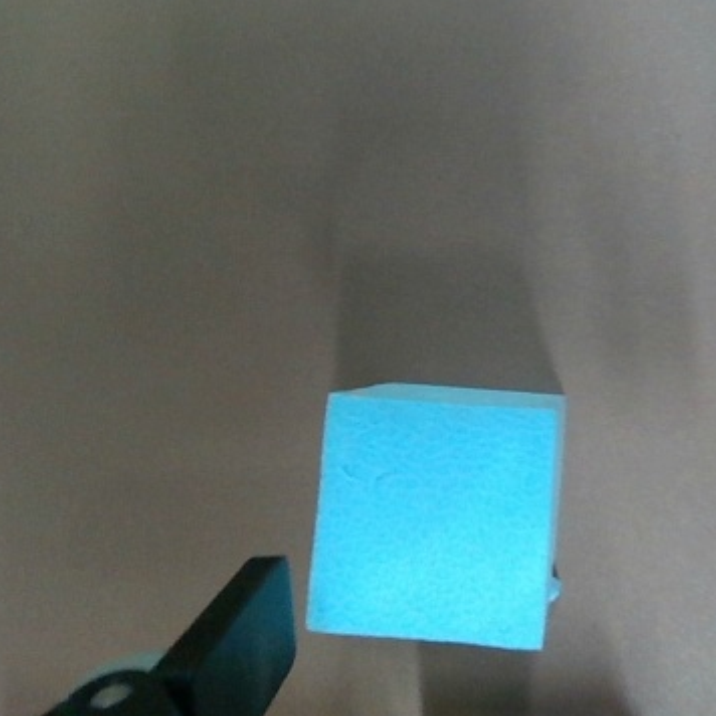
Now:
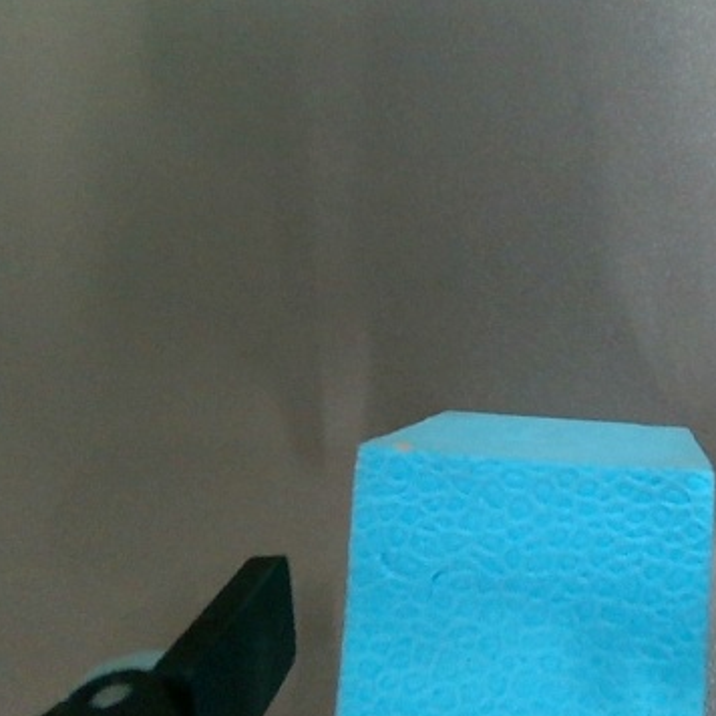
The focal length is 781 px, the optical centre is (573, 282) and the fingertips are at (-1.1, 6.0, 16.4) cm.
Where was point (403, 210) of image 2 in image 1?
[363, 215]
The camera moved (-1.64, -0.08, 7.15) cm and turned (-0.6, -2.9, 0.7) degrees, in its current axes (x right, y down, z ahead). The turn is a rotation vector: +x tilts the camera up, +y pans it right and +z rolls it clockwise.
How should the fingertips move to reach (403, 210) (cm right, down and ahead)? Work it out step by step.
Match in image 1: (363, 215)
Lens distortion: small
Without the rotation = (363, 215) rotated by (0.6, 2.9, -0.7) degrees = (404, 210)
Parallax in x = 404 - 403 = 1 px, too small to triangulate
Estimated depth: about 19.5 cm
Right of the camera = (x - centre x) * depth / focal length = (403 - 573) * 19.5 / 781 = -4.2 cm
Down from the camera = (y - centre y) * depth / focal length = (210 - 282) * 19.5 / 781 = -1.8 cm
From the fingertips = (right, down, depth) - fingertips = (-4.2, -1.8, 19.5) - (-1.1, 6.0, 16.4) = (-3.1, -7.8, 3.1) cm
If I closed now, would that point be between the fingertips? no
